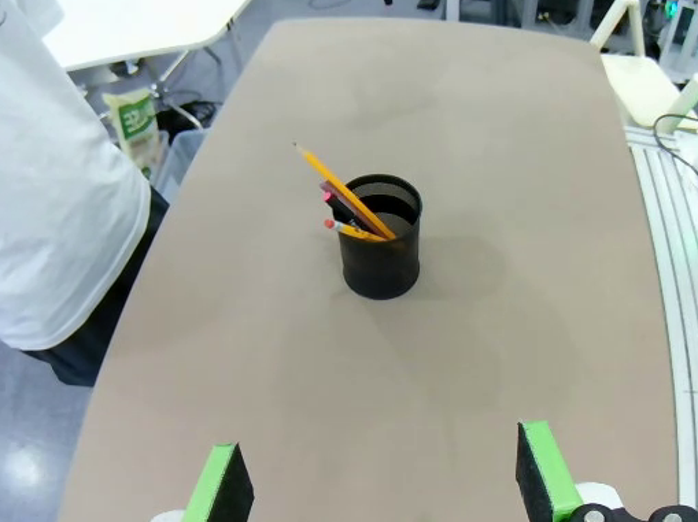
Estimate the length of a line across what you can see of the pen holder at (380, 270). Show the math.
Real span: about 12.6 cm
Edges: (377, 299), (382, 174)
Span in the image = sqrt((382 - 377)^2 + (299 - 174)^2) = 125 px
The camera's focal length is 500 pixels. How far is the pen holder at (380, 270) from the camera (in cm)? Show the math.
Depth = focal length * real span / span in the image = 500 * 12.6 / 125 = 50.4 cm
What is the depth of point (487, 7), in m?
2.569
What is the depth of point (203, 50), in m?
2.611
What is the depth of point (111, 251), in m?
0.669
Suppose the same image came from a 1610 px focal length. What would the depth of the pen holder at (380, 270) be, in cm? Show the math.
Depth = focal length * real span / span in the image = 1610 * 12.6 / 125 = 162.3 cm
